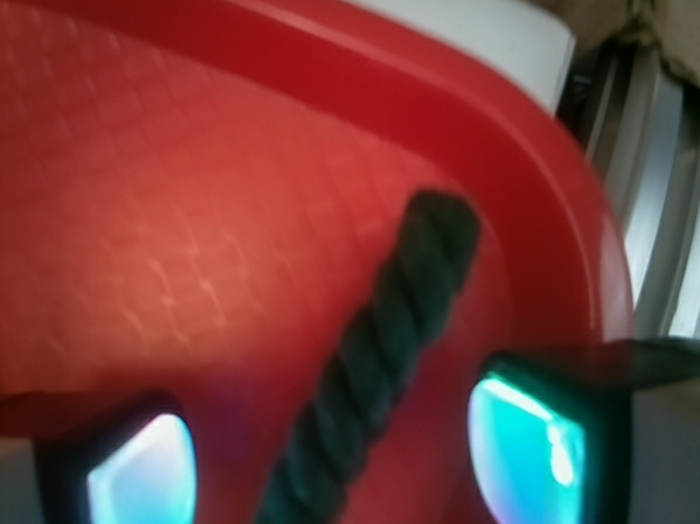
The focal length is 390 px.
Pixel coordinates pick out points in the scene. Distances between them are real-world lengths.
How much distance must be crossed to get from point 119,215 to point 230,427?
0.166 ft

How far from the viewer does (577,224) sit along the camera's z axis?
7.3 cm

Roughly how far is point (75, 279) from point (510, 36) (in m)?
0.122

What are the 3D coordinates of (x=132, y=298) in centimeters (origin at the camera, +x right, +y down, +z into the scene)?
(-4.5, 0.7, 7.8)

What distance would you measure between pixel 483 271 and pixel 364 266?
27 mm

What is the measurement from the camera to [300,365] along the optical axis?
8.0 centimetres

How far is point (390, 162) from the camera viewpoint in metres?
0.087

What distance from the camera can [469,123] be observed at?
7.7 cm

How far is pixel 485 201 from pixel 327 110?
0.040 metres

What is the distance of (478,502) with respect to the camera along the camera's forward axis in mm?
78

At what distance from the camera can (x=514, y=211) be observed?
8.1cm

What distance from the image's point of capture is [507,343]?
8.6 centimetres

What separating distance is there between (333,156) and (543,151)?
0.043 meters

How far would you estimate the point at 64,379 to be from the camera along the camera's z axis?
0.242ft

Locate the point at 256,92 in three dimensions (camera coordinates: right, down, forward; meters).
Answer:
(-0.021, -0.038, 0.086)

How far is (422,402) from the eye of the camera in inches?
3.25

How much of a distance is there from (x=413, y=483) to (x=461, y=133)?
0.075 m

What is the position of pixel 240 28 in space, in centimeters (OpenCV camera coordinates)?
(-2.2, -4.8, 7.7)
